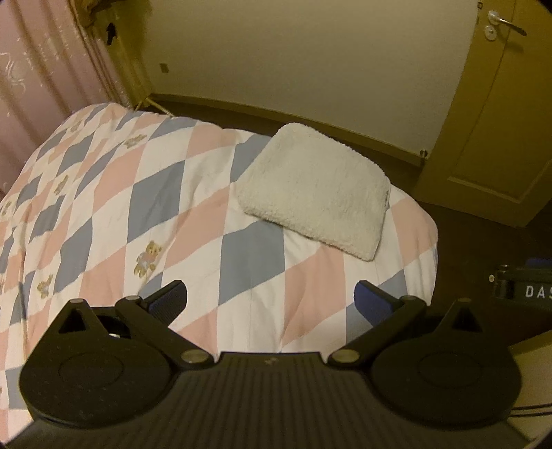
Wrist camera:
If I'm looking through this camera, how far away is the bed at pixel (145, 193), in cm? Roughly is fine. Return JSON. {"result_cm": 54}
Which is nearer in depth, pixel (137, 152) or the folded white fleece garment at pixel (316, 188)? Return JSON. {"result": "folded white fleece garment at pixel (316, 188)"}
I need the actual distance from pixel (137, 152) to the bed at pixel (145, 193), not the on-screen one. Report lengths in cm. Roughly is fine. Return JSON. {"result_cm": 14}
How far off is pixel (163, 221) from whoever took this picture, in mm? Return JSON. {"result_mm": 528}
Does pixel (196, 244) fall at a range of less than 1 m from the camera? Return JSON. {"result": true}
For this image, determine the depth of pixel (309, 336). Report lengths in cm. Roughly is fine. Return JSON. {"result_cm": 39}
